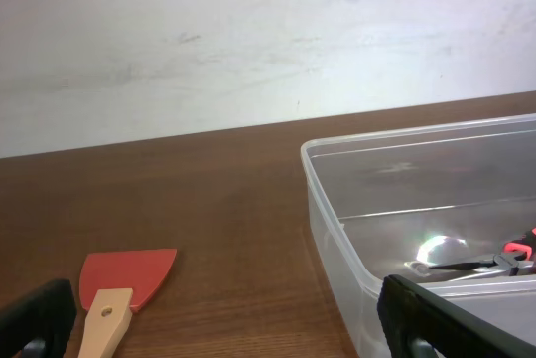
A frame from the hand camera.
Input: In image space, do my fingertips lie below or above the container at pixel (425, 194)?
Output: Below
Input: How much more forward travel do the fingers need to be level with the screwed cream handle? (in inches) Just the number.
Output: 4.7
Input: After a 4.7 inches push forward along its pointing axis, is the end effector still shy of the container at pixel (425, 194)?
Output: Yes
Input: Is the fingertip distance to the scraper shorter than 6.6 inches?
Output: No
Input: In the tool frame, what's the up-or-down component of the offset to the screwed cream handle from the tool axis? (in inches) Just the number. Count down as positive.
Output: 6.0
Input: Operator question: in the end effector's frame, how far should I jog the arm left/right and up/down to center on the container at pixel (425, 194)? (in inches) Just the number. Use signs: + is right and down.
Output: (8.5, 3.8)
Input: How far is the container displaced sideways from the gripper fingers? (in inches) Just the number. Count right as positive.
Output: 8.5
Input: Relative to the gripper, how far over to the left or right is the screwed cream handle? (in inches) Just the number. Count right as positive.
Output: -4.0
